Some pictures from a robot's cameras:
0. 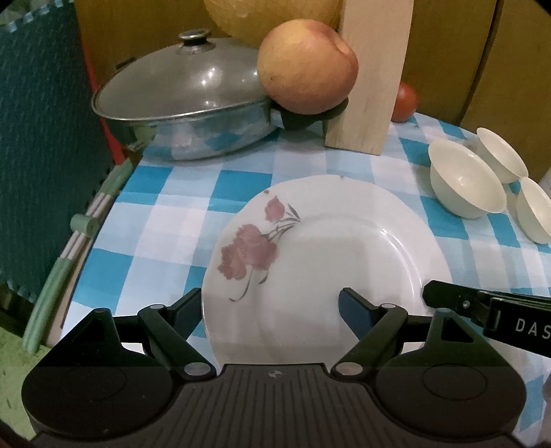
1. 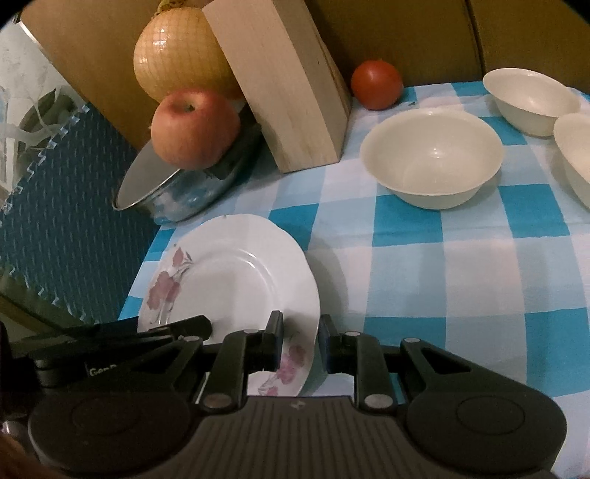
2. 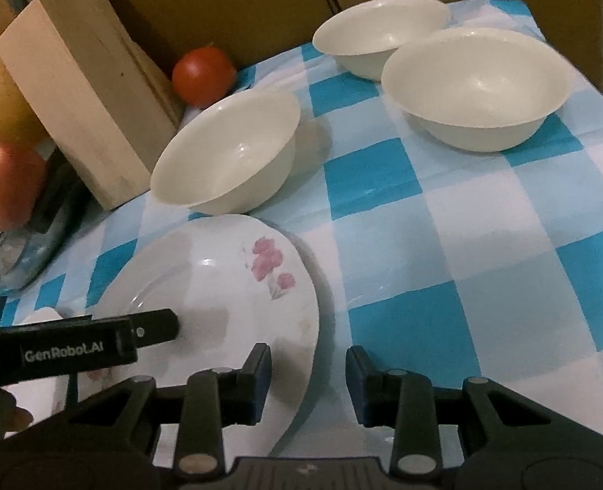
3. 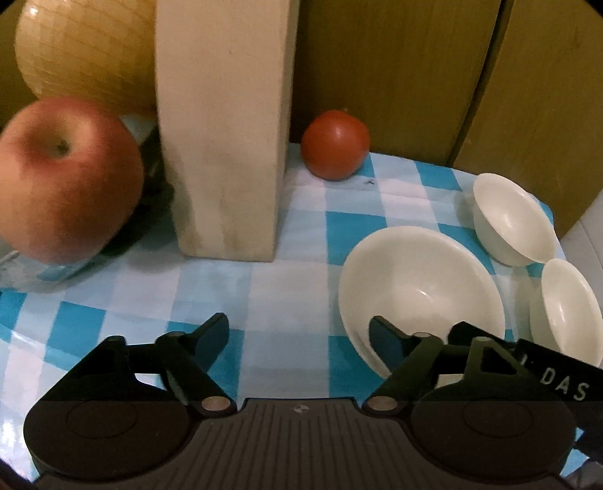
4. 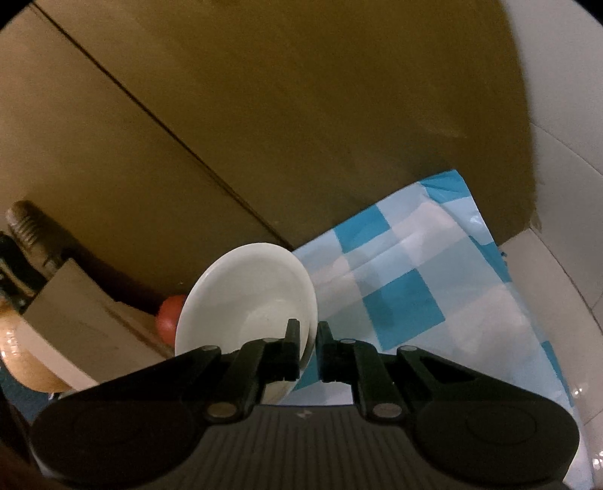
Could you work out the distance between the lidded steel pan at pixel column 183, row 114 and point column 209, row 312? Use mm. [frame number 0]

approx. 149 mm

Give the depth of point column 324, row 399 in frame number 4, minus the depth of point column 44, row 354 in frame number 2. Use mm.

93 mm

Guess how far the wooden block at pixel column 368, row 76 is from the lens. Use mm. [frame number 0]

approx. 217 mm

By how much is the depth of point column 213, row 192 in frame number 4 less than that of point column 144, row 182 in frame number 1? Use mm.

110 mm

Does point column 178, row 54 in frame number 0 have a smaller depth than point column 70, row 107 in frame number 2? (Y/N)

Y

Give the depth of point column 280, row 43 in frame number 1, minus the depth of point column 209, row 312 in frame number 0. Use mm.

60 mm

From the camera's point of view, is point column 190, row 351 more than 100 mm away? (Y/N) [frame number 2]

Y

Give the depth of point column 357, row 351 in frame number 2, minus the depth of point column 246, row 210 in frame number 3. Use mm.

-44 mm

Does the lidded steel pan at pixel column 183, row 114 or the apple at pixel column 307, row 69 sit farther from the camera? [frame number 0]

the lidded steel pan

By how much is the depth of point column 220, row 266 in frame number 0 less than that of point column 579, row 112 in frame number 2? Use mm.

38 mm

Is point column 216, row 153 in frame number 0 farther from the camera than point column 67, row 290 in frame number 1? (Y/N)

N

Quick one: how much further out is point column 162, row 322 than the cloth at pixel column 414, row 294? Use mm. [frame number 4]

approx. 87 mm

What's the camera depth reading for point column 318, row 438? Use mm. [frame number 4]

approx. 47 mm

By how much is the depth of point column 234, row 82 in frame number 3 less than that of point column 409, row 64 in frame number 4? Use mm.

72 mm

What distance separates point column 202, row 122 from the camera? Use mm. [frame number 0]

approx. 196 mm

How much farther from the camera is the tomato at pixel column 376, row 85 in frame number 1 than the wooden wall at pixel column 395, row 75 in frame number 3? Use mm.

43 mm

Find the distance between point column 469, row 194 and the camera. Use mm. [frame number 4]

approx. 245 mm

